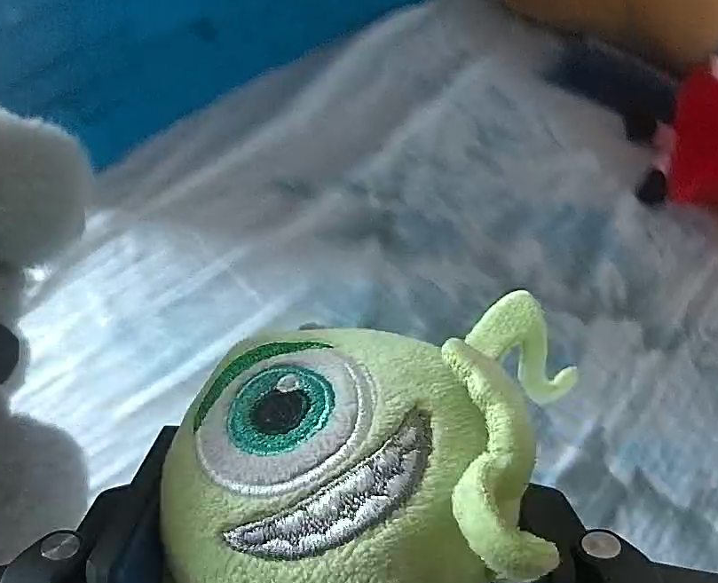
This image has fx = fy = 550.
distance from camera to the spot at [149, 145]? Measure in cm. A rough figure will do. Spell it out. Forty-two centimetres
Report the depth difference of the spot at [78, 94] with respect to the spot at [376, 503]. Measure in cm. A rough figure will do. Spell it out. Twenty-two centimetres
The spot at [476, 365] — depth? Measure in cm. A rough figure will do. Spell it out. Nine centimetres
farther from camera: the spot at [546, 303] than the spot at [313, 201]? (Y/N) N
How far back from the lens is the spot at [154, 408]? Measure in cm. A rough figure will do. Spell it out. Twenty-eight centimetres
